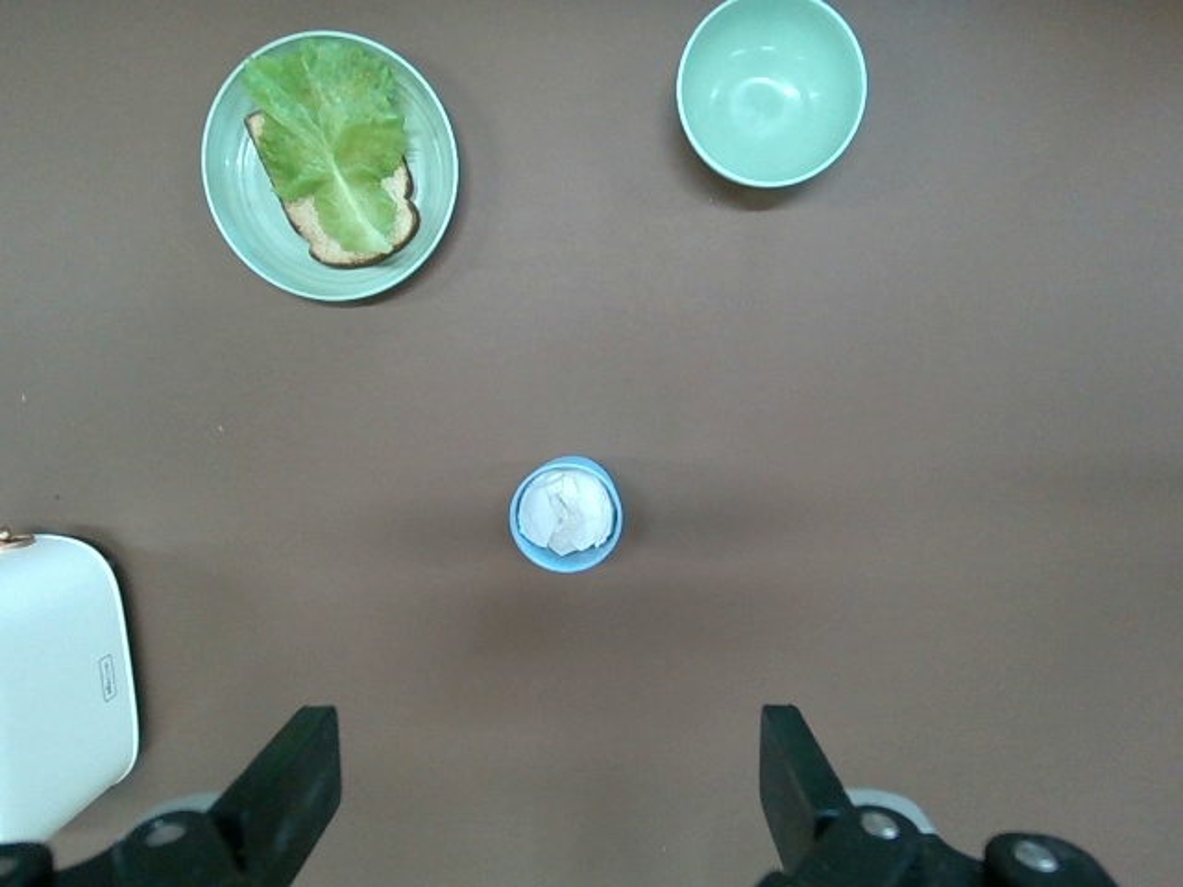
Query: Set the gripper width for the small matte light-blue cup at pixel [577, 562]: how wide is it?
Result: About 8.0 centimetres.
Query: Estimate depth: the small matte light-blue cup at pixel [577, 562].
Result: About 51.6 centimetres.
